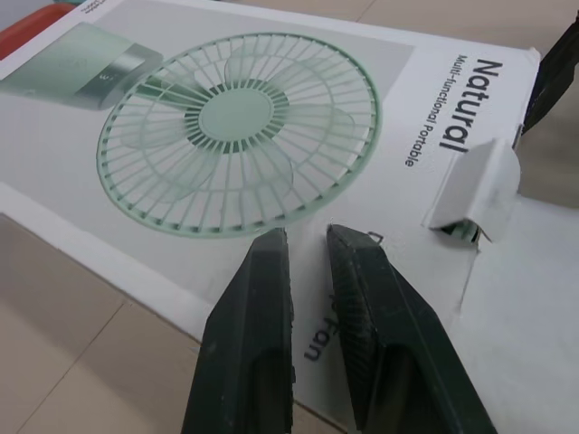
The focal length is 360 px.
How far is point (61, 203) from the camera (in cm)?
12.3
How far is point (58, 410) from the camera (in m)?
0.17
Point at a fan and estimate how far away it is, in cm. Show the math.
Location: (250, 128)
Edges: (98, 167), (378, 103)
Apparent span = √((378 - 98)² + (167 - 103)²) = 287 px
Actual span ≈ 10.5 cm
Distance from the camera = focal length · actual span / apparent span = 360 · 10.5 / 287 = 13.2 cm
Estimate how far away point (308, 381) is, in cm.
8.4
